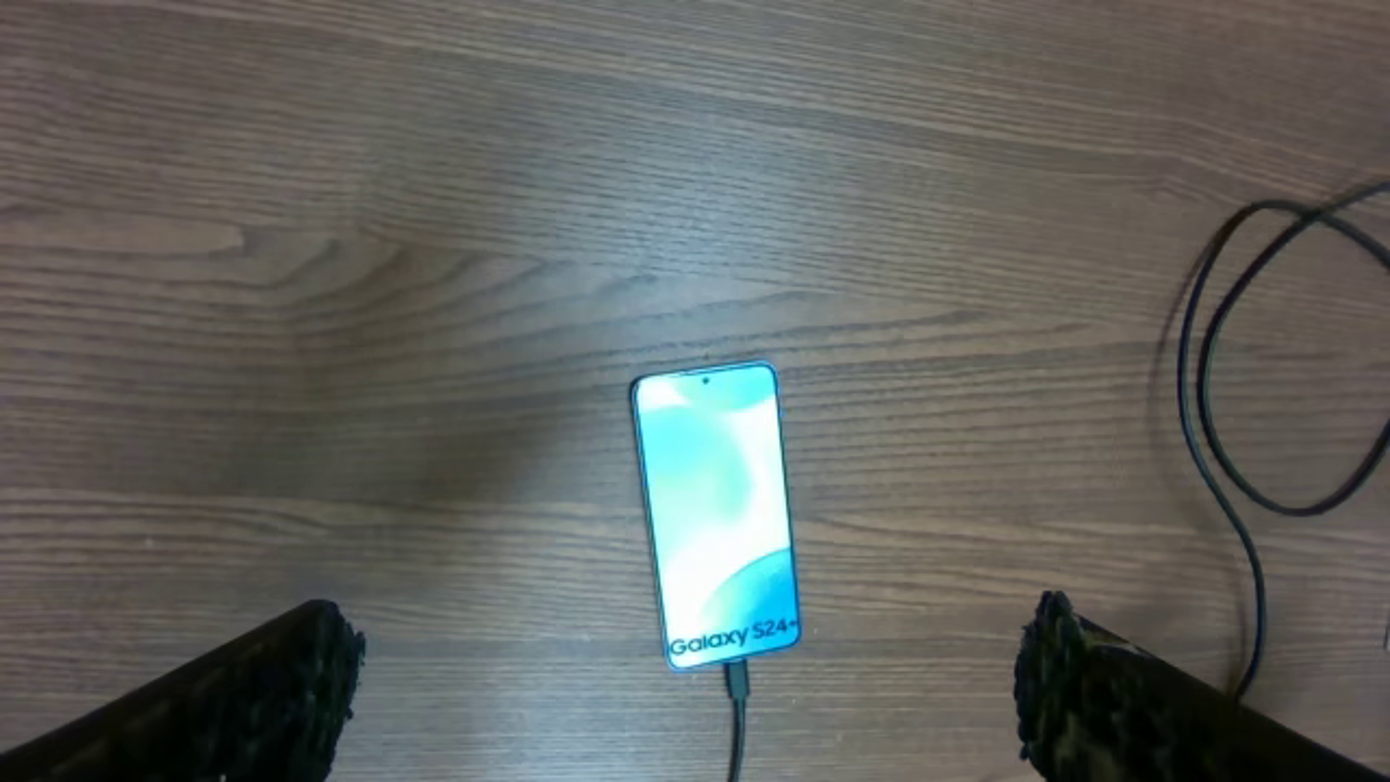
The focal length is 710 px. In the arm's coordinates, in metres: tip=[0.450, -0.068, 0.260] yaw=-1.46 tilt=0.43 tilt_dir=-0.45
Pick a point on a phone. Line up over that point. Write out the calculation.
Phone: pixel (706, 411)
Going straight down, the gripper lands at: (566, 408)
Offset right in the picture ~ 0.070 m
Offset up in the picture ~ -0.002 m
Picture right, in the arm's axes = (cos(yaw), sin(yaw)) = (cos(-1.46), sin(-1.46)) = (0.111, -0.994)
Picture up, in the arm's axes = (-sin(yaw), cos(yaw)) = (0.994, 0.111)
Move = offset right * picture right + offset up * picture up = 0.070 * (0.111, -0.994) + (-0.002) * (0.994, 0.111) = (0.006, -0.070) m
Target = tip + move = (0.450, -0.068) + (0.006, -0.070) = (0.456, -0.138) m
Length of the move = sqrt(0.006**2 + (-0.070)**2) = 0.070 m
Lined up to begin with (within 0.02 m)? 0.070 >= 0.02, so no
